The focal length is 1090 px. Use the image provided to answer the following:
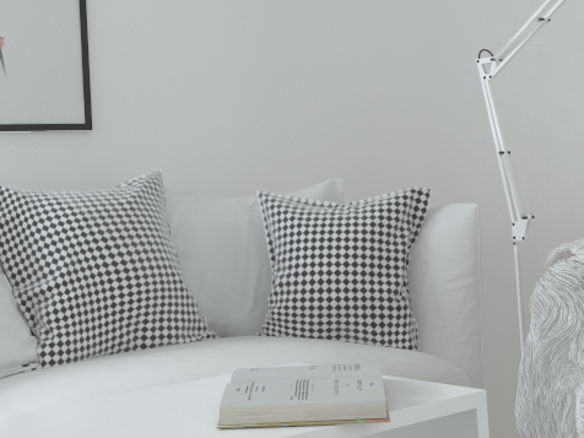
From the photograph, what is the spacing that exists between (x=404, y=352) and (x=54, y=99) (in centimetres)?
127

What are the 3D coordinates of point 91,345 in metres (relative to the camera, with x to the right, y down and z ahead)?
(-0.47, 0.29, 2.53)

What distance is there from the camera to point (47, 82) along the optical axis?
3129mm

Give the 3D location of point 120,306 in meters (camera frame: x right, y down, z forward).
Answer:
(-0.40, 0.20, 2.58)

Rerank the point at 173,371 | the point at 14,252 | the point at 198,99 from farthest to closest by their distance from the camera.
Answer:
1. the point at 198,99
2. the point at 14,252
3. the point at 173,371

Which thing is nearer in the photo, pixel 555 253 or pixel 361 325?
pixel 555 253

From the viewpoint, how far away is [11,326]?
244cm

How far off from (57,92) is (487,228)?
1.44 meters

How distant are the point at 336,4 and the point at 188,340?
1.63 metres

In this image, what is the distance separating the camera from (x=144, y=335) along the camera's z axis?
8.63ft

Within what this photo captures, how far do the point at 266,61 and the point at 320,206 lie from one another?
37.7 inches

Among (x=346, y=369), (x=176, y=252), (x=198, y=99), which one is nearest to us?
(x=346, y=369)

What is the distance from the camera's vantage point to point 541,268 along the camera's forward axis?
3412mm

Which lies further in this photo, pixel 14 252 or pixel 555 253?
pixel 14 252

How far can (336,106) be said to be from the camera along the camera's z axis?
152 inches

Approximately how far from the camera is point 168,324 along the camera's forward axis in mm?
2670

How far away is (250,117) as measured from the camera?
3.62 metres

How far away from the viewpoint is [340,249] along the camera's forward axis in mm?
2736

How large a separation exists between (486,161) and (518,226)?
1156 mm

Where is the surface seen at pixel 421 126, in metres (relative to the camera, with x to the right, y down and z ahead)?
(0.45, -0.32, 3.76)

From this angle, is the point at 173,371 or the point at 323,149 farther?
the point at 323,149

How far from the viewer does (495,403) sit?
360 cm

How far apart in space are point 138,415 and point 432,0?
7.94 feet
